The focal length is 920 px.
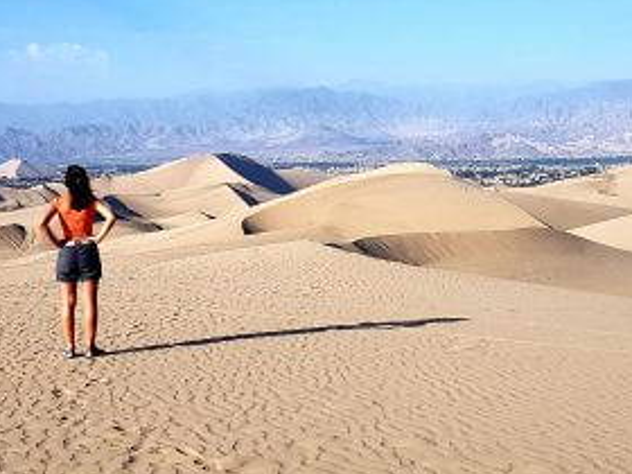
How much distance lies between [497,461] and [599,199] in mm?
56489

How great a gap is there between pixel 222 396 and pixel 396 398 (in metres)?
1.62

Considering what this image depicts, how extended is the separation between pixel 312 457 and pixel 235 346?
14.9ft

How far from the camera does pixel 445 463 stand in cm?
665

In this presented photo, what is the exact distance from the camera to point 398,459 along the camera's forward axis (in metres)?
6.76

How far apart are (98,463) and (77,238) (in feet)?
12.8

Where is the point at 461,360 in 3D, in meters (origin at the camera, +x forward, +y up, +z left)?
(10.74, -1.45, -1.72)

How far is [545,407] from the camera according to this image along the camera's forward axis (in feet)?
28.0

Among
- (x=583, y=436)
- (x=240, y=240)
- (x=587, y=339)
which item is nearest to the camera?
(x=583, y=436)

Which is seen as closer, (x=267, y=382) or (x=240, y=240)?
(x=267, y=382)

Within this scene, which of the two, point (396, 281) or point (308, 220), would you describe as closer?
point (396, 281)

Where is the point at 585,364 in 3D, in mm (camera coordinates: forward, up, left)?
(10831, -1539, -3244)

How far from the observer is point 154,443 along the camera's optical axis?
7.13m

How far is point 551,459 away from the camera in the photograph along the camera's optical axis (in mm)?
6799

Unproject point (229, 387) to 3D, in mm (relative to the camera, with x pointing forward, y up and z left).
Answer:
(9075, -1446, 820)

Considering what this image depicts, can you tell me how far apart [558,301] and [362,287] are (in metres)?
3.65

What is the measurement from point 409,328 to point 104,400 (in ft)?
18.0

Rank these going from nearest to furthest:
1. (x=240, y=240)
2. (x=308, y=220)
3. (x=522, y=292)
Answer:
(x=522, y=292)
(x=240, y=240)
(x=308, y=220)

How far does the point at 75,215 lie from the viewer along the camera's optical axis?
9.96m

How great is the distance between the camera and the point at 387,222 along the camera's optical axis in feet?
94.9

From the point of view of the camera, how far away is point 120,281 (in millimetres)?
17987

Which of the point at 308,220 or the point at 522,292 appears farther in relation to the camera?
the point at 308,220

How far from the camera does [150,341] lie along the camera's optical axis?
37.7 feet
